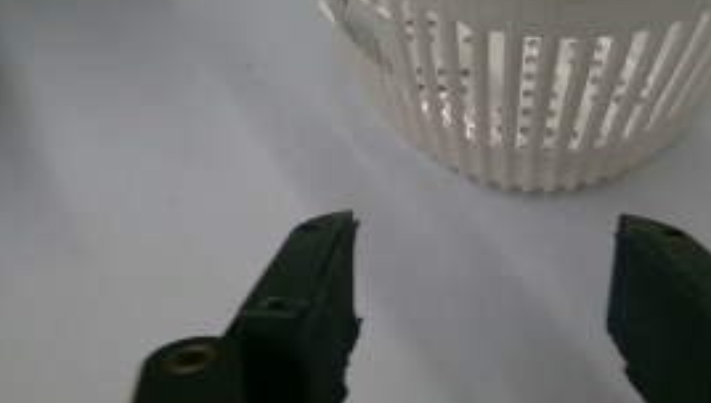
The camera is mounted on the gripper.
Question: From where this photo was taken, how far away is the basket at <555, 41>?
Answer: 12.5 centimeters

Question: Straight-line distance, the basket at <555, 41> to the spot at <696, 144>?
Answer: 10.5 centimeters

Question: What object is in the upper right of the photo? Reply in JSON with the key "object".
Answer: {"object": "white slotted basket"}

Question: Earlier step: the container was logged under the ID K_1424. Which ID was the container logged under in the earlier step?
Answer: The container was logged under the ID K_1424.

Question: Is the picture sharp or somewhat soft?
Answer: The picture is somewhat soft and grainy, with little fine detail.

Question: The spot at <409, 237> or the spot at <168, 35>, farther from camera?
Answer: the spot at <168, 35>

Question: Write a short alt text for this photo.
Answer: Two dark gripper fingers open over a pale surface, with a white slotted basket just beyond them.

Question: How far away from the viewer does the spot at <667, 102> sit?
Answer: 15.5 centimeters

